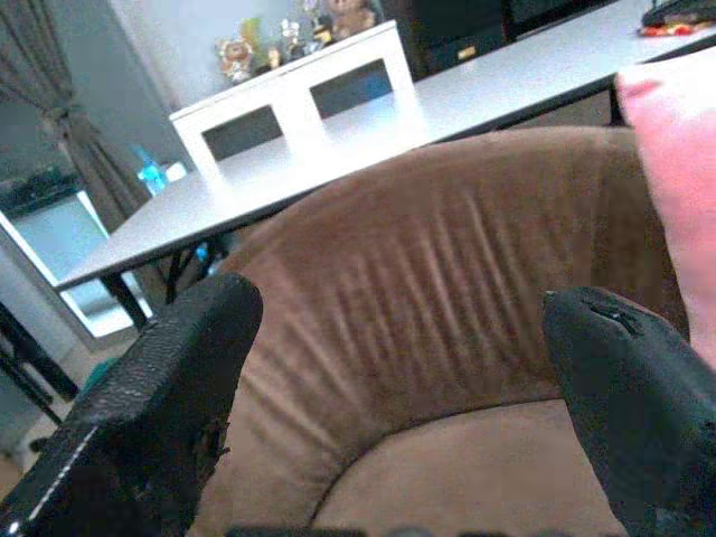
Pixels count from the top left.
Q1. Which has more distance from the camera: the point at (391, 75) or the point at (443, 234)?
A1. The point at (391, 75)

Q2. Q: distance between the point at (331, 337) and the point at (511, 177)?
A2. 12.9 inches

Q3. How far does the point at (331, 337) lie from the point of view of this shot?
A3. 25.4 inches

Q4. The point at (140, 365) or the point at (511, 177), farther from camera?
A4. The point at (511, 177)

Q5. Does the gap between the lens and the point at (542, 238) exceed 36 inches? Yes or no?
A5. No

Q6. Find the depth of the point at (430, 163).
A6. 25.5 inches

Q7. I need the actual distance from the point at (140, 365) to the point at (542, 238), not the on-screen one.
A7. 22.9 inches

